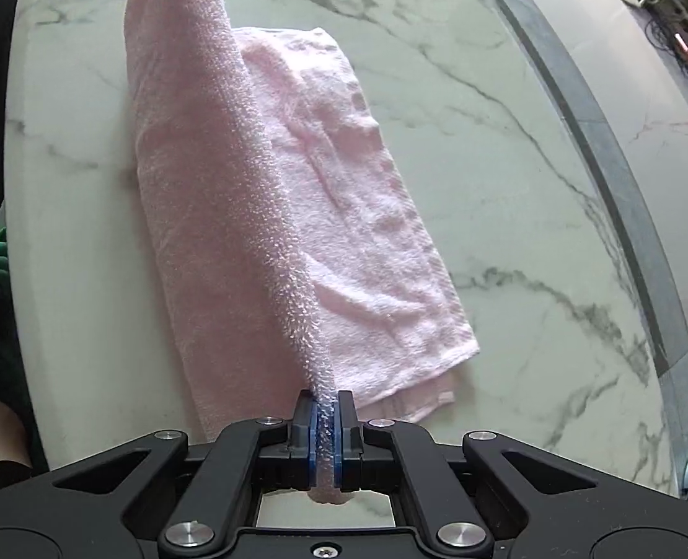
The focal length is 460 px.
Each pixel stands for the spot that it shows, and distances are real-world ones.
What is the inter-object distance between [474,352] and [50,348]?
322 millimetres

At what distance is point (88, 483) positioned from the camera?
0.069 meters

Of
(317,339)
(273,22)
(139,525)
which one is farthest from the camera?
(273,22)

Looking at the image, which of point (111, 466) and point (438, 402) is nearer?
point (111, 466)

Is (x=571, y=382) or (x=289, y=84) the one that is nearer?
(x=289, y=84)

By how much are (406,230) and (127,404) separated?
0.803ft

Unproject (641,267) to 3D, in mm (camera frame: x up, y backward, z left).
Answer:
(39, -1133, -853)

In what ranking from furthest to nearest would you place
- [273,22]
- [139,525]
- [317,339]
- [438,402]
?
[273,22] → [438,402] → [317,339] → [139,525]

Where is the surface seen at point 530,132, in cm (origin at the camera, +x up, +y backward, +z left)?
(17.3, -49.6, -21.9)

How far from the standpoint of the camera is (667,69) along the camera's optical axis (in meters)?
1.025

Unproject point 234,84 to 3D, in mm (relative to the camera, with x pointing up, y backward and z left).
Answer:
(74, -160, 41)

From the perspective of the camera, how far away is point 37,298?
0.272 m

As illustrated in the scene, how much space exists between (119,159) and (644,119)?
143.6 cm

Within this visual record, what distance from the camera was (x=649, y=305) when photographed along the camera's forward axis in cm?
110.4

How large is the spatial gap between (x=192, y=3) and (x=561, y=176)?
45.8 centimetres

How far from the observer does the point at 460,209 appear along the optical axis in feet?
1.377

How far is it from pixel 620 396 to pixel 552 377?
117 millimetres

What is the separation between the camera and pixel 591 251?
1.560 ft

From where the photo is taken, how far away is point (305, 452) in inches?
3.76

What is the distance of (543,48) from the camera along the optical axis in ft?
4.182

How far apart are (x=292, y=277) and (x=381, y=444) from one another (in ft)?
0.213

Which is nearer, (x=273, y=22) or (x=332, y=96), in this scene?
(x=332, y=96)

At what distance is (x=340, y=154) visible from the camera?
14.01 inches
